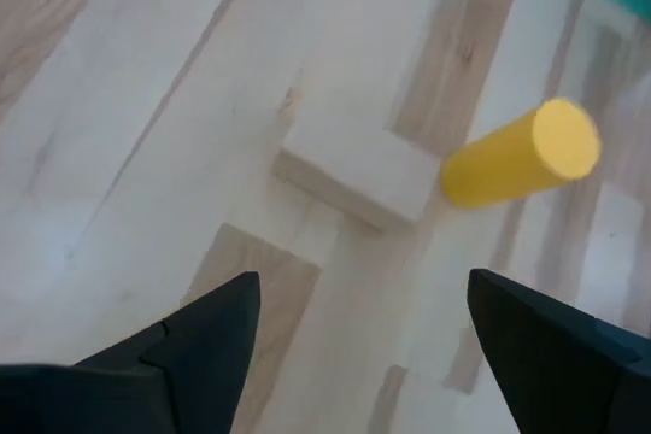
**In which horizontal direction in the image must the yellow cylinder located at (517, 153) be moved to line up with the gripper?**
left

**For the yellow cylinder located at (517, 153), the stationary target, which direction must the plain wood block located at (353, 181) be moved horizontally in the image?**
right

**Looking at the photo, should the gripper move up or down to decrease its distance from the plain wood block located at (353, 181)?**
up

